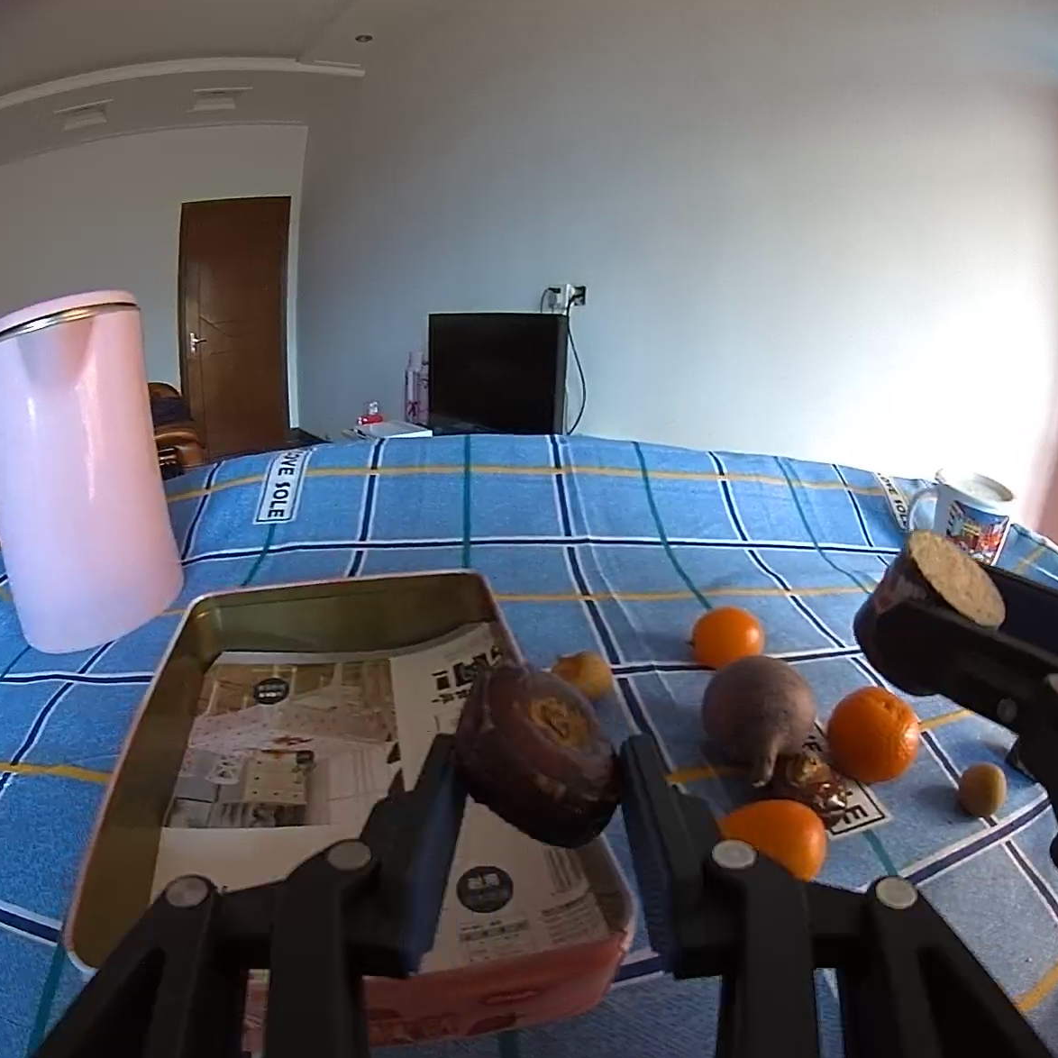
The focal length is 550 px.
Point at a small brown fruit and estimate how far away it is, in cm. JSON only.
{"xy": [981, 789], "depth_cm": 18.4}
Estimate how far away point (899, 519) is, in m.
0.501
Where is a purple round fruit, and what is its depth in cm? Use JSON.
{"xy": [756, 706], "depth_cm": 20.6}
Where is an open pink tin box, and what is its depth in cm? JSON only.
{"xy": [134, 762], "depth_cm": 14.7}
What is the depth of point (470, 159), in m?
1.752
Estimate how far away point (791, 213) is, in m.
1.019
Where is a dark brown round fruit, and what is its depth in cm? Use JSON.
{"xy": [534, 758], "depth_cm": 10.1}
